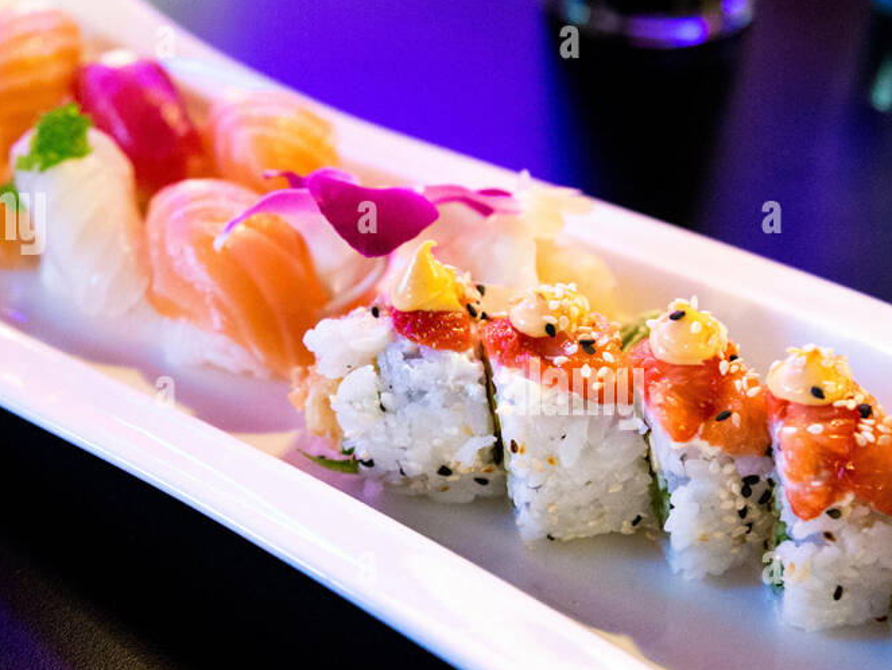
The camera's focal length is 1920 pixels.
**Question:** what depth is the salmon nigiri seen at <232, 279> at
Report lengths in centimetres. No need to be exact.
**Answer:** 39

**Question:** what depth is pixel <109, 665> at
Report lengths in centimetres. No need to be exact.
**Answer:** 34

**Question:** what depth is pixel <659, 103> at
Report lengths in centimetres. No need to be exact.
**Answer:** 52

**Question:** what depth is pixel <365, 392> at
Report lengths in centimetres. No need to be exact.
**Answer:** 35

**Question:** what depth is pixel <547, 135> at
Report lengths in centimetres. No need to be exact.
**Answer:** 51

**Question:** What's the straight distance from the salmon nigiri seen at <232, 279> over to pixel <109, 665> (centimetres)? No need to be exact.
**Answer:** 9

